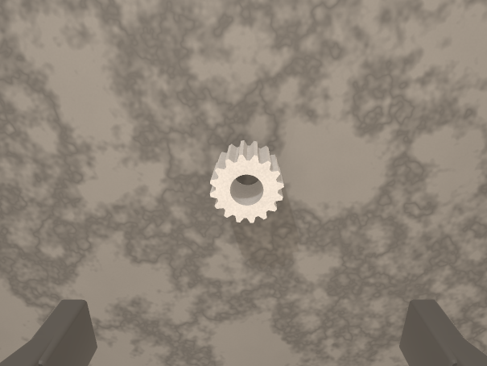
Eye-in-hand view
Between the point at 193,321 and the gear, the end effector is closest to the gear.
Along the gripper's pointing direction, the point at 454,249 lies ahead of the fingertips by 0.063 m.
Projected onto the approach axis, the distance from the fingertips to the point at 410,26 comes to 0.063 m.
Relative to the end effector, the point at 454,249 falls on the right.
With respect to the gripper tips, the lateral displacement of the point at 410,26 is 0.063 m right.
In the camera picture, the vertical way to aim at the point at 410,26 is up.
